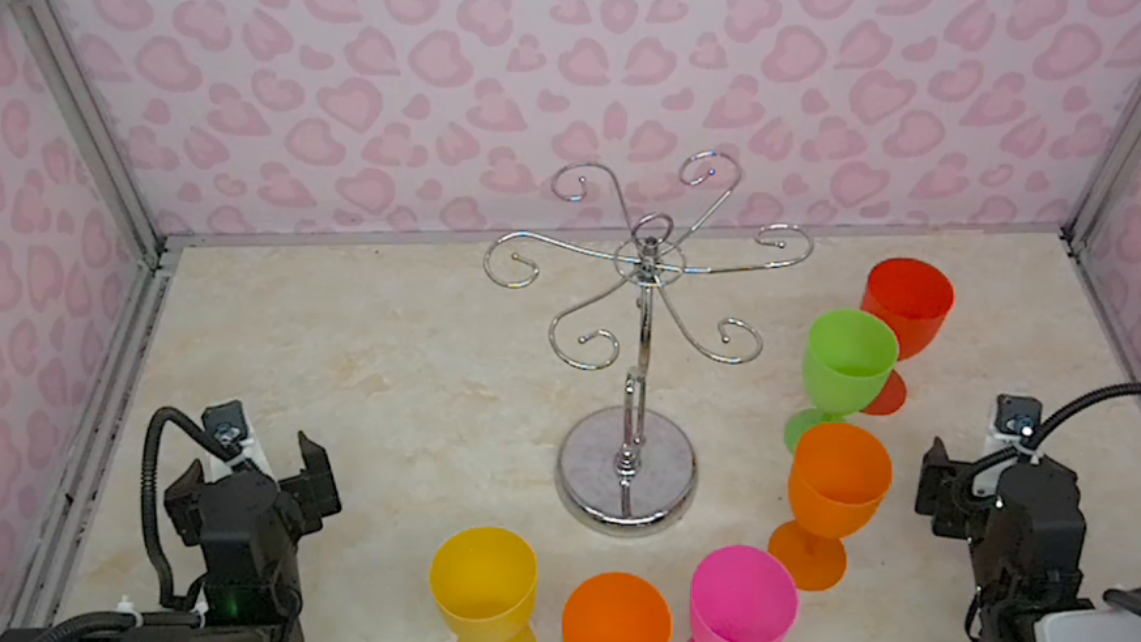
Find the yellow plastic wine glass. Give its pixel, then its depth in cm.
(486, 582), 82.6 cm
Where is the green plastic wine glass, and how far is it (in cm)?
(852, 356), 96.8 cm
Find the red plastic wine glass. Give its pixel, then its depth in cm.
(915, 296), 95.7 cm
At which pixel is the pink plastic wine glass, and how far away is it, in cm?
(743, 609), 78.5 cm
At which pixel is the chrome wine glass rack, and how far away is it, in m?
(630, 468), 0.998 m
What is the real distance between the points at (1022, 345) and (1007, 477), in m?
0.430
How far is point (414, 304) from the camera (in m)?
1.171
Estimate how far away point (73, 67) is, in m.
1.048
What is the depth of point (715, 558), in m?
0.777
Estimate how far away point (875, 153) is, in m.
1.178
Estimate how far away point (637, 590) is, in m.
0.759
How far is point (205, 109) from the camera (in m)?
1.116
